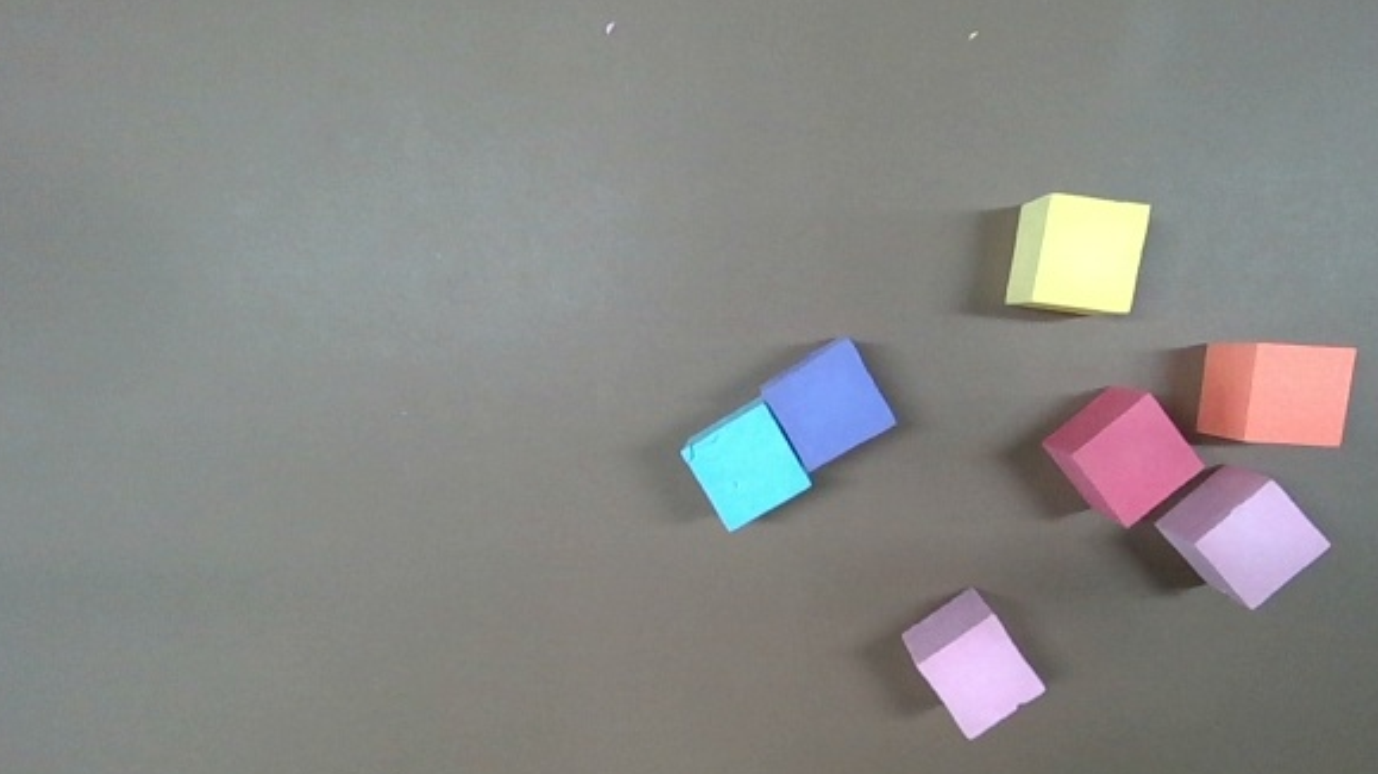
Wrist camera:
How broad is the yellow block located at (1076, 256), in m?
0.070 metres.
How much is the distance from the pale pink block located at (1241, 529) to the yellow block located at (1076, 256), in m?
0.197 metres.
